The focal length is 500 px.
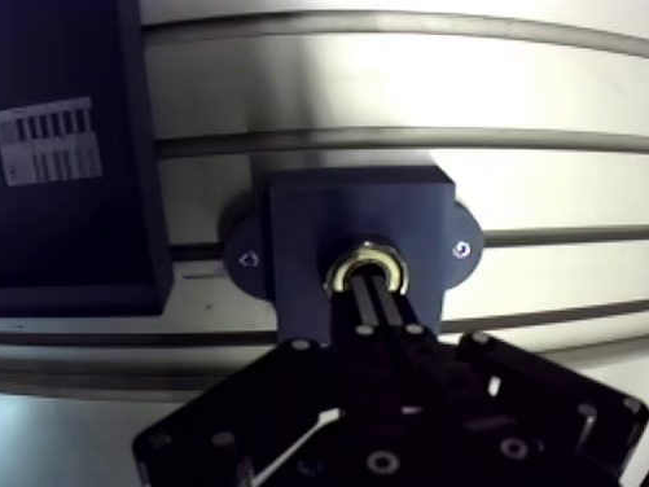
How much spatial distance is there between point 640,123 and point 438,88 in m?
0.115

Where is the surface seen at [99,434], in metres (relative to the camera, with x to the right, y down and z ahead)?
(-0.133, 0.115, 0.260)

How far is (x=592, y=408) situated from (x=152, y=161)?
179mm

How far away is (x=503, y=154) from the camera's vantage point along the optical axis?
8.49 inches

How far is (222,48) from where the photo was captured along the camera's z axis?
7.36 inches

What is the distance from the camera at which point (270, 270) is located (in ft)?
0.680

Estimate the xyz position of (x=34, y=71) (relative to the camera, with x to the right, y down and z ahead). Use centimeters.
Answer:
(-12.1, -7.4, 17.5)

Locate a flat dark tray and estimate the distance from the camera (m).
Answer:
(17,141), 0.187 m

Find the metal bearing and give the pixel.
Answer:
(371, 268)

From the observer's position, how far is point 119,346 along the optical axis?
0.247 m

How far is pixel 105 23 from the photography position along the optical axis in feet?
0.563

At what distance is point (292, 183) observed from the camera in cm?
19.5

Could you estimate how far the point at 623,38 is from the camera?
199 mm

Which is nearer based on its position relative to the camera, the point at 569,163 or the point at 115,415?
the point at 569,163

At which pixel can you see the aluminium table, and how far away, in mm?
[587, 181], 225 mm

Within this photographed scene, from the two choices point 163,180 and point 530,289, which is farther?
point 530,289

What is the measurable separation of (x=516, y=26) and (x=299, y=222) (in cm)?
13.0

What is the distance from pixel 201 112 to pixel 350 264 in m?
0.087

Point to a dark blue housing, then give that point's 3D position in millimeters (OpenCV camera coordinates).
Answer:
(308,214), at (-6, -11, 193)

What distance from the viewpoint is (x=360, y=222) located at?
0.196 meters

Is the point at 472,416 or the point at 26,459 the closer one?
the point at 472,416
